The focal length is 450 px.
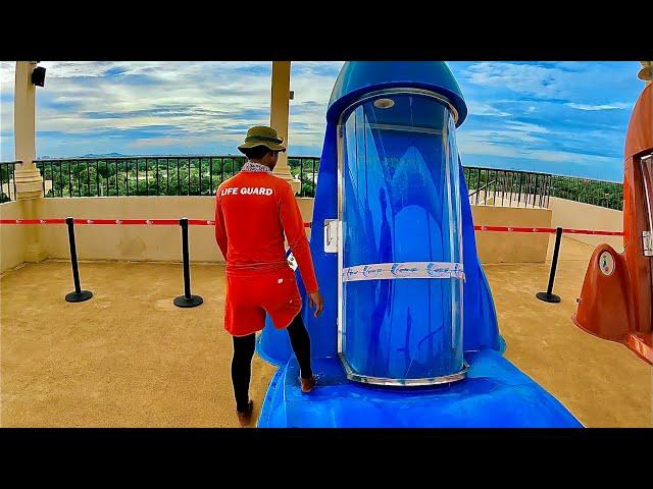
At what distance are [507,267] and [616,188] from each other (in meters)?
4.21

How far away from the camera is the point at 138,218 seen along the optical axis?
681 cm

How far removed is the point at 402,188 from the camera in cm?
232

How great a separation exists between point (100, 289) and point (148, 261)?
1.34 m

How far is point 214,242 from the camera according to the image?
6.73m

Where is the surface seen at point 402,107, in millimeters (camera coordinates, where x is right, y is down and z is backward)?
(402, -725, -2379)

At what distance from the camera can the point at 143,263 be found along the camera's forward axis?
22.1 feet

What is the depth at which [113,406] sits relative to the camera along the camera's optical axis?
301 centimetres

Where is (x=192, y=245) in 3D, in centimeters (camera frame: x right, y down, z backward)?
(-202, 1, -677)

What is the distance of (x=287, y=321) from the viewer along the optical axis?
8.22ft

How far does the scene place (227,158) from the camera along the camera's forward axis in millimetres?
7332

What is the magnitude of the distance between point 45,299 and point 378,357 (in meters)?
4.46

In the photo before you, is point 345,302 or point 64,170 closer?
point 345,302

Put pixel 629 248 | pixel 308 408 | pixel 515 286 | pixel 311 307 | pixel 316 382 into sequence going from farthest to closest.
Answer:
pixel 515 286
pixel 629 248
pixel 311 307
pixel 316 382
pixel 308 408

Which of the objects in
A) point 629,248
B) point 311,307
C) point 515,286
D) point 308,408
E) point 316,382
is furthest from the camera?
point 515,286

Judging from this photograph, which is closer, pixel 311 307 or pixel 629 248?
pixel 311 307

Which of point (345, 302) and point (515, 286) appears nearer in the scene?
point (345, 302)

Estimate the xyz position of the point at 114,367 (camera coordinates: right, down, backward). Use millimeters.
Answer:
(-1685, 979, -3582)

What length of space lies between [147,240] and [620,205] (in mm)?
9039

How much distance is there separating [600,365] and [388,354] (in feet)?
8.59

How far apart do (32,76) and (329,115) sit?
559 cm

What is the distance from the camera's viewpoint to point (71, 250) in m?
5.16

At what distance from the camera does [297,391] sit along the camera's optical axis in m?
2.26
